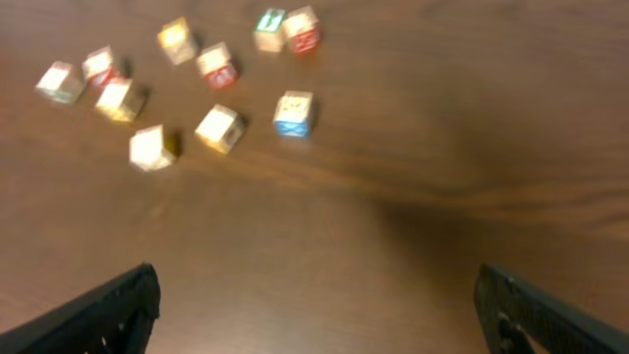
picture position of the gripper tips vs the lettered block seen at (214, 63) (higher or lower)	lower
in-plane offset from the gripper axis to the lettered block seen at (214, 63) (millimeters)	110 to the left / 38 up
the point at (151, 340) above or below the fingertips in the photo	below
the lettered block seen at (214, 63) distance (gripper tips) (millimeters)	325
